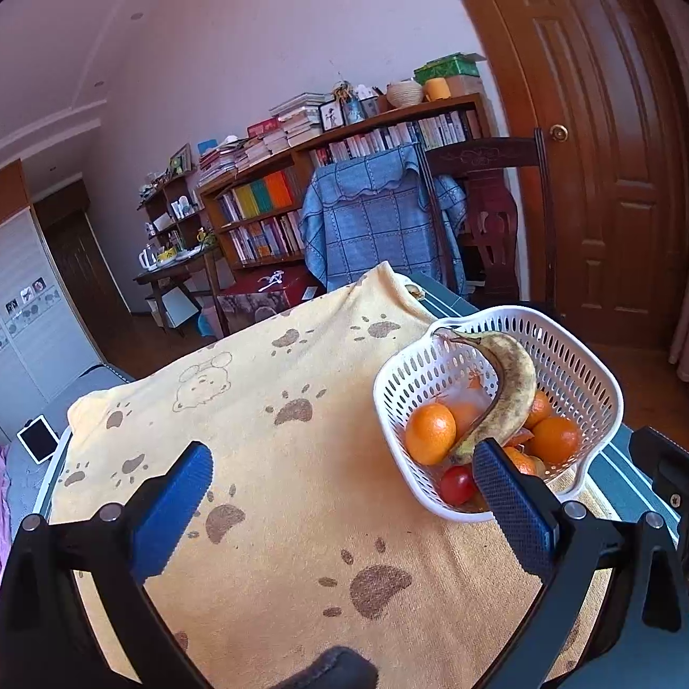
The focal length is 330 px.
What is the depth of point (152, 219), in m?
2.338
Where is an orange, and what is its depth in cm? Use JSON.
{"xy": [431, 426], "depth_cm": 21.3}
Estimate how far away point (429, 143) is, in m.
0.986
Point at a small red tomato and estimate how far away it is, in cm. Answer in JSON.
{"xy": [458, 489], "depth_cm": 20.0}
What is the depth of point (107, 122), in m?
2.207
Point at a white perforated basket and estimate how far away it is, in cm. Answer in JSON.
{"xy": [584, 393], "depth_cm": 20.2}
